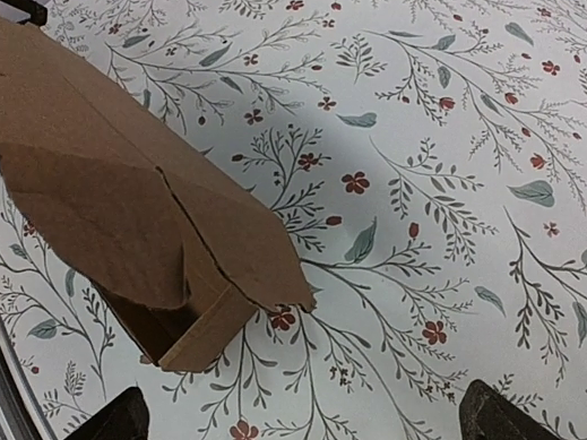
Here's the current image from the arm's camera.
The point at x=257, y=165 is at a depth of 261mm.
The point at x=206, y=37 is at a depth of 326mm.
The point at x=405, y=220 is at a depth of 229mm.
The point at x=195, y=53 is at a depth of 320mm.
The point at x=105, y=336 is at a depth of 233mm.
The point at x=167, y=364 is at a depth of 166mm.
